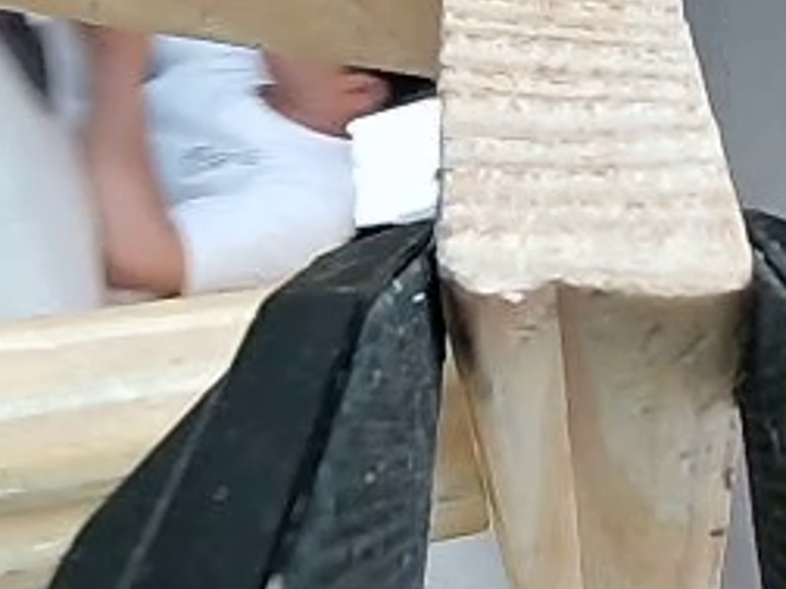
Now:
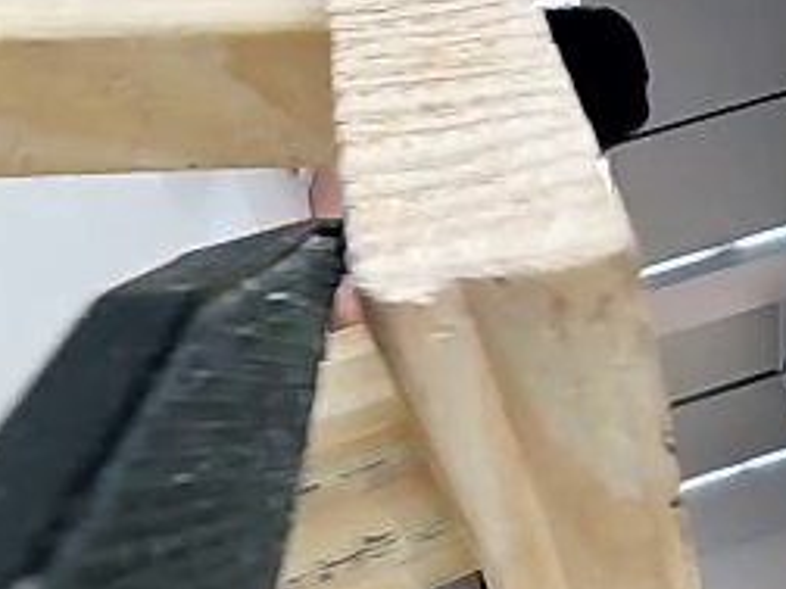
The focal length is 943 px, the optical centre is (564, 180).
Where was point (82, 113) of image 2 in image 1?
moved
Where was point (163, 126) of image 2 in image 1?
moved
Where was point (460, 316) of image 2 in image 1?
moved
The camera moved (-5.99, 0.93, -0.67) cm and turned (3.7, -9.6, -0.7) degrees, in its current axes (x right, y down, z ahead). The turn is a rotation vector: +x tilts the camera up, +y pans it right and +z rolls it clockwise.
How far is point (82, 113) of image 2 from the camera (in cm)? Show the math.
In image 1: it moved, so can't triangulate
Estimated depth ≈ 14.3 cm
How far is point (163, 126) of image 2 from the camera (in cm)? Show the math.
In image 1: it moved, so can't triangulate
Estimated depth ≈ 14.5 cm
